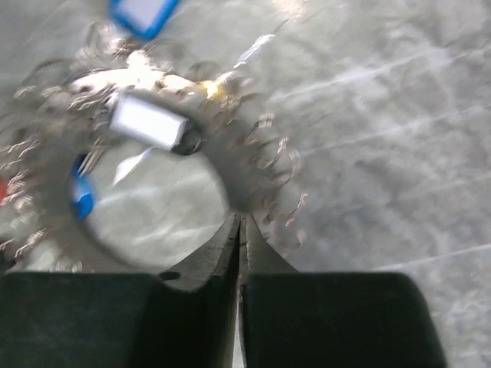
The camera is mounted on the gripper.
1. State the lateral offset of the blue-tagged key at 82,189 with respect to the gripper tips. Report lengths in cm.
9.0 cm to the left.
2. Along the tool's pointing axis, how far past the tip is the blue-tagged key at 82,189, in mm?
23 mm.
